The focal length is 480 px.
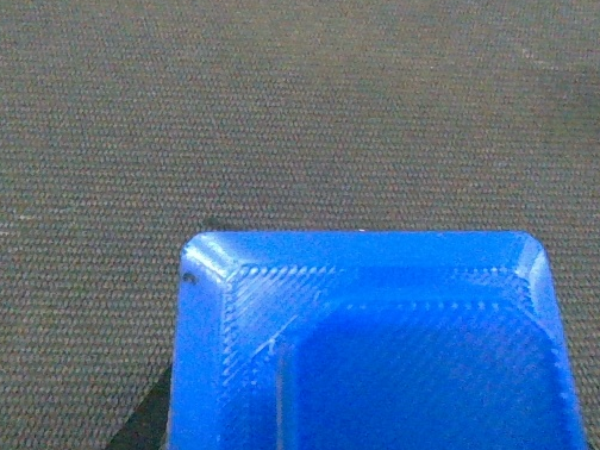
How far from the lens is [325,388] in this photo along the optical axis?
5.5 cm

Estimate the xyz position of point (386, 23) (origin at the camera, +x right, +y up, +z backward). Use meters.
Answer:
(0.033, 0.077, -0.185)

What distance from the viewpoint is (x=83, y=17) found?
17.0 centimetres

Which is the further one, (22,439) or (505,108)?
(505,108)

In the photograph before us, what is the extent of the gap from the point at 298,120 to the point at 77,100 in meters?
0.07

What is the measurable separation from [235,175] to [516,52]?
0.387 ft

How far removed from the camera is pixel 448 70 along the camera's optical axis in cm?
17.6

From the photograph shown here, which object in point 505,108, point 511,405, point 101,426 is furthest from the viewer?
point 505,108

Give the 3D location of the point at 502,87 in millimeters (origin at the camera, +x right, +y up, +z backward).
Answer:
(73, 49, -175)

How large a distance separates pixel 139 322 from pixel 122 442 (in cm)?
6.3

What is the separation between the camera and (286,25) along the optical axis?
0.585 ft

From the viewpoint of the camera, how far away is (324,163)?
15.0 centimetres

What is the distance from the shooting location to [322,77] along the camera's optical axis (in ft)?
0.55

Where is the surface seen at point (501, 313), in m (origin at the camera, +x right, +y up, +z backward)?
(0.026, -0.011, -0.061)

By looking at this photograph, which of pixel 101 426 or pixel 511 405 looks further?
pixel 101 426

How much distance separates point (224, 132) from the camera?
15.3 cm

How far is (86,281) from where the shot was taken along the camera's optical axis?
131 millimetres

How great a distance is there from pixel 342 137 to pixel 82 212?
8.3cm

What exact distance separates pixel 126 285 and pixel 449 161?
106 mm

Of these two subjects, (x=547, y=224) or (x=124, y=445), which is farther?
(x=547, y=224)

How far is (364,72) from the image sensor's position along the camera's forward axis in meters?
0.17

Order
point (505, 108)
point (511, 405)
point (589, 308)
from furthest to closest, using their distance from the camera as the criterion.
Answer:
point (505, 108), point (589, 308), point (511, 405)

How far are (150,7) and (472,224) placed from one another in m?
0.14
